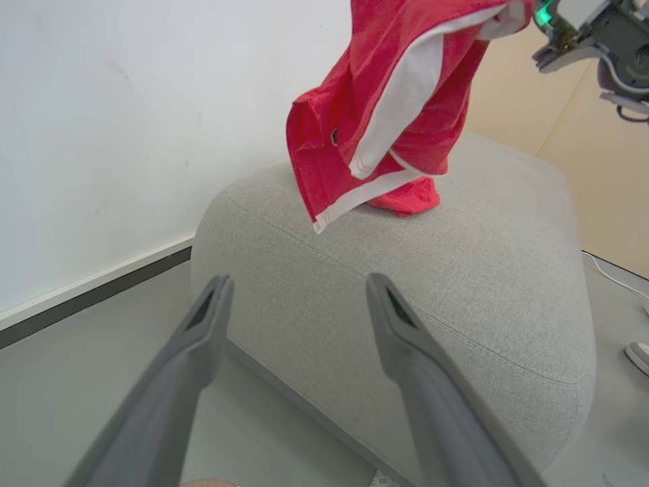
Seen from the camera, the surface at x=209, y=122 lies further off than the surface at x=36, y=78 by about 0.292m.
From the viewpoint of this photo, the surface at x=498, y=86 is 1.421m away.
Behind the surface at x=422, y=74, at a greater camera distance, sits the surface at x=641, y=430, by 0.548m.
The surface at x=314, y=457 lies at roughly 0.517m from the camera.
From the viewpoint of this photo, the surface at x=130, y=99 is 0.526m away.
